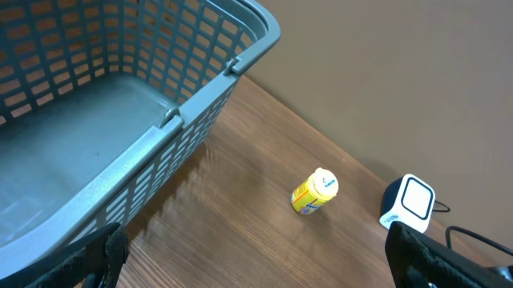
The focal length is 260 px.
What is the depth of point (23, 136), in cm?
38.5
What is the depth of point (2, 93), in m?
0.349
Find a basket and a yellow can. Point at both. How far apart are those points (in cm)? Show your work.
Basket: at (122, 69), depth ~ 51.5 cm
Yellow can: at (317, 190), depth ~ 46.6 cm
Difference in the image plane ~ 44.5 cm
Depth difference = 51.5 - 46.6 = 4.9 cm
Total distance = sqrt(difference in the image plane**2 + depth difference**2) = sqrt(44.5**2 + 4.9**2) = 44.8 cm
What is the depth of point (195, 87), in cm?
49.1
